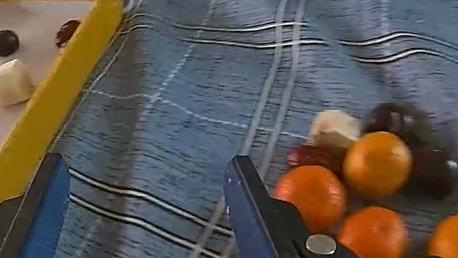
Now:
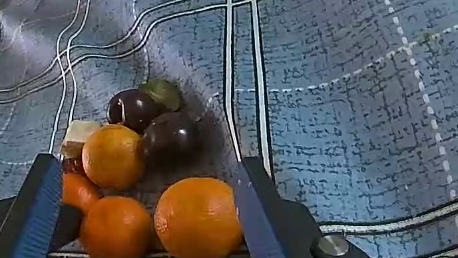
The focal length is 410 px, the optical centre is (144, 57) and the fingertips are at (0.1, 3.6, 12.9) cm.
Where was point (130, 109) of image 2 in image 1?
[400, 125]
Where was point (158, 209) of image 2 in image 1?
[440, 233]
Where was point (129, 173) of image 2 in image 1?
[395, 187]
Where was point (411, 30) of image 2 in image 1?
out of view
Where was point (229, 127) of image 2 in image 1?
out of view
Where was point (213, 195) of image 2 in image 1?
out of view
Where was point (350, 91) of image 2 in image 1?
out of view
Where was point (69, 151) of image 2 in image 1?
[322, 140]
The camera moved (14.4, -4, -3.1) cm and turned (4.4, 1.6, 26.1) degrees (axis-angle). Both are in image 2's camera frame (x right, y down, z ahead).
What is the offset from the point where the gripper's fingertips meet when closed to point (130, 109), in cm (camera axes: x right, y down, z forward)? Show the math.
Match in image 1: (400, 125)
Lens distortion: too large to triangulate
Depth by eye ≈ 21.8 cm
Right of the camera = (x - centre x) * depth / focal length = (130 - 144) * 21.8 / 410 = -0.7 cm
Down from the camera = (y - centre y) * depth / focal length = (109 - 57) * 21.8 / 410 = 2.8 cm
From the fingertips = (right, down, depth) - fingertips = (-0.7, 2.8, 21.8) - (0.1, 3.6, 12.9) = (-0.8, -0.8, 8.9) cm
If I closed now, would that point be between the fingertips? no
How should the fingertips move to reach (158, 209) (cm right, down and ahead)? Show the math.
Match in image 1: (440, 233)
Lens distortion: too large to triangulate
Depth by eye ≈ 16.1 cm
Right of the camera ≈ 0.6 cm
Down from the camera ≈ 6.2 cm
From the fingertips = (right, down, depth) - fingertips = (0.6, 6.2, 16.1) - (0.1, 3.6, 12.9) = (0.5, 2.6, 3.2) cm
If I closed now, would that point be between the fingertips? no
